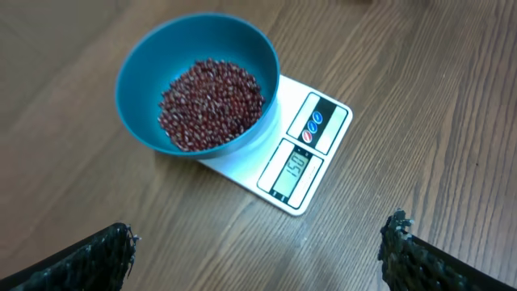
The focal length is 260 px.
### From the fingertips, how far forward (along the gripper axis) is the scale at (319, 121)? Give it in cm.
23.3cm.

### Please report the up or down distance, in the wrist camera image, between the gripper's pointing line and the bowl at (141, 73). Give it in cm.
Up 1.6cm.

### How far should I advance the hand so its fingertips are level with the bowl at (141, 73)? Give it in cm.
23.1cm.

### How much lateral travel brings the tool tip in line with the scale at (319, 121)? Give it in cm.
Right 7.4cm.

### Does the bowl at (141, 73) appear on the left or right relative to the tool tip?
Left.

